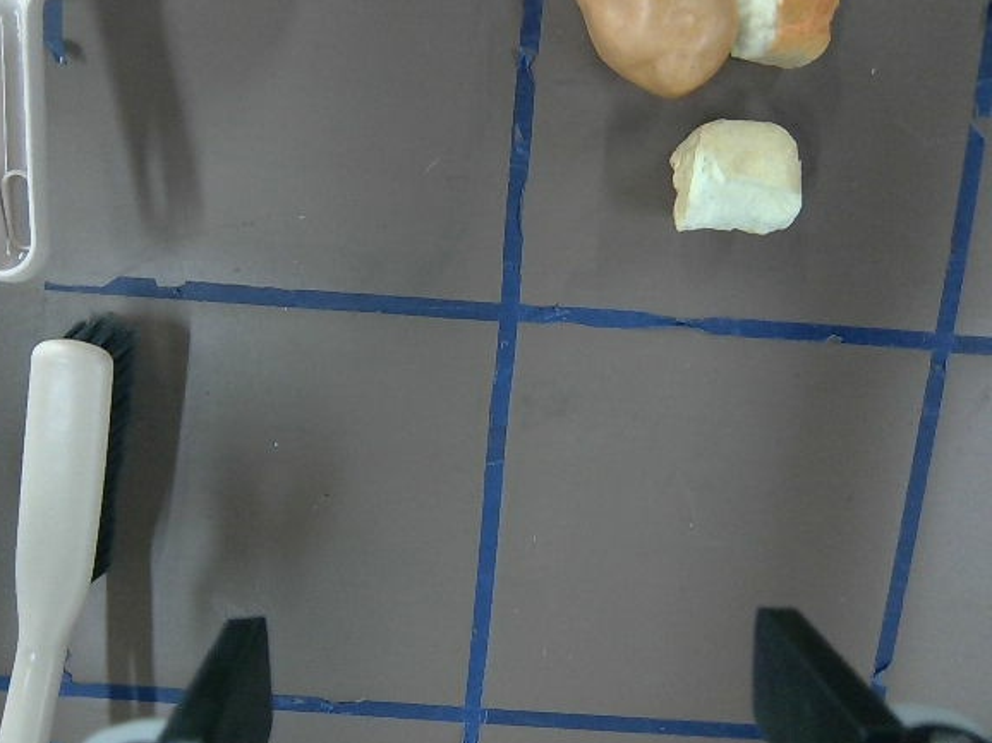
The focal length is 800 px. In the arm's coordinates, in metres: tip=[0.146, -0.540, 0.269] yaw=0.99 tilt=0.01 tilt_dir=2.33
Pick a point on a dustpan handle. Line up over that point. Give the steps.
Dustpan handle: at (6, 107)
Where the gripper would land: (468, 398)
Offset right in the image ≈ -0.201 m
Offset up in the image ≈ 0.147 m
Image right, in the arm's axes = (cos(yaw), sin(yaw)) = (cos(0.99), sin(0.99)) = (0.549, 0.836)
Image up, in the arm's axes = (-sin(yaw), cos(yaw)) = (-0.836, 0.549)
Move = offset right · image right + offset up · image up = -0.201 · (0.549, 0.836) + 0.147 · (-0.836, 0.549) = (-0.233, -0.087) m
Goal = tip + move = (0.146, -0.540) + (-0.233, -0.087) = (-0.087, -0.627) m
Distance to move = √((-0.233)² + (-0.087)²) = 0.249 m
Lined up before moving (within 0.02 m)? 0.249 ≥ 0.02, so no
